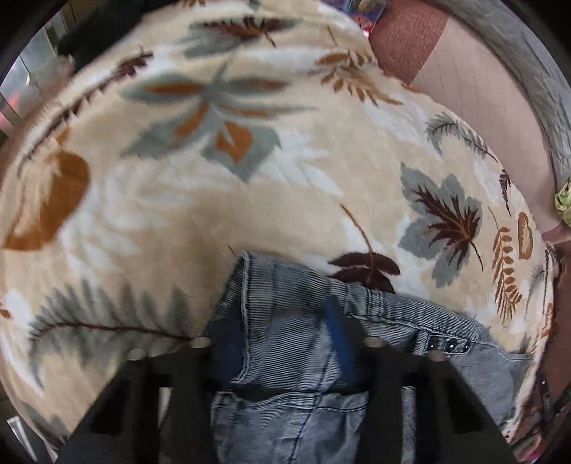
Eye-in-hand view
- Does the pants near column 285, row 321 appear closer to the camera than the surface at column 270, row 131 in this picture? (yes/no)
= Yes.
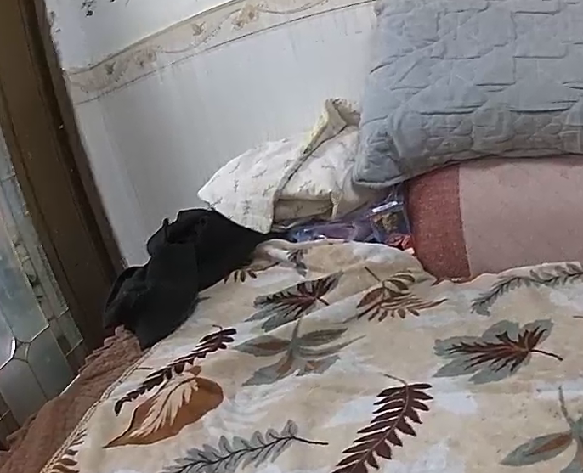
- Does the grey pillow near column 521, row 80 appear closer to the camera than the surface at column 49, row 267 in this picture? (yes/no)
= Yes.
